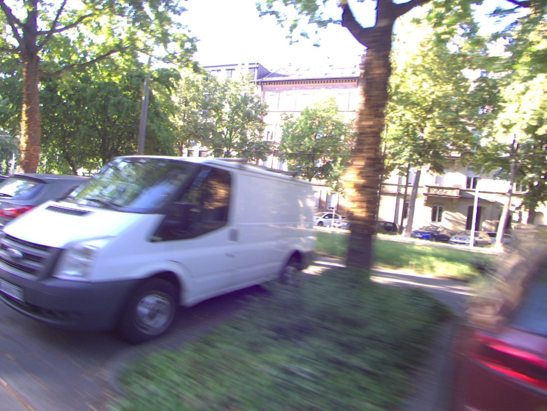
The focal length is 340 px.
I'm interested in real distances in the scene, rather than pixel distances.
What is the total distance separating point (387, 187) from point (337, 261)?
5.22 m

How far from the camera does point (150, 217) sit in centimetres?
330

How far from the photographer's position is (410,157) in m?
24.4

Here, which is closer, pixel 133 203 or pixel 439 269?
pixel 133 203

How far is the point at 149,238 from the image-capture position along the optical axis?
10.7ft

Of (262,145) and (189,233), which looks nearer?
(189,233)

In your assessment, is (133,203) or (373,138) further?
(373,138)

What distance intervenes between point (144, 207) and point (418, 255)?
9.05 meters

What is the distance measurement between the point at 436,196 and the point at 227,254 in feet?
118

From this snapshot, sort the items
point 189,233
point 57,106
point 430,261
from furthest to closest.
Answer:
point 57,106 > point 430,261 > point 189,233

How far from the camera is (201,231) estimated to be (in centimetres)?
387

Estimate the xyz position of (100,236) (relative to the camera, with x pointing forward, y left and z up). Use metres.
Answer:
(3.01, 1.56, -0.27)

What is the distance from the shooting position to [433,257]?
963 cm

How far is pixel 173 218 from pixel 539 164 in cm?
3064

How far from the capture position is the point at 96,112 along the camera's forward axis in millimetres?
15982

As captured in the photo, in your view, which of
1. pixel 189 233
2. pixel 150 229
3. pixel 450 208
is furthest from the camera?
pixel 450 208

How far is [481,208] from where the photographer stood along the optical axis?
119 feet

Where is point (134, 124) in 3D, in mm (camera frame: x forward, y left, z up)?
(18014, 7425, 4166)

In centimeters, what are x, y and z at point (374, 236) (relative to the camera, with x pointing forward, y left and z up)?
(451, -134, -39)

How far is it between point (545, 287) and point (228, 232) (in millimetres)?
3184

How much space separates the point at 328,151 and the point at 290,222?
25540 millimetres

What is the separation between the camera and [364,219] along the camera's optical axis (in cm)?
449

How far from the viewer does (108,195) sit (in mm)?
3787
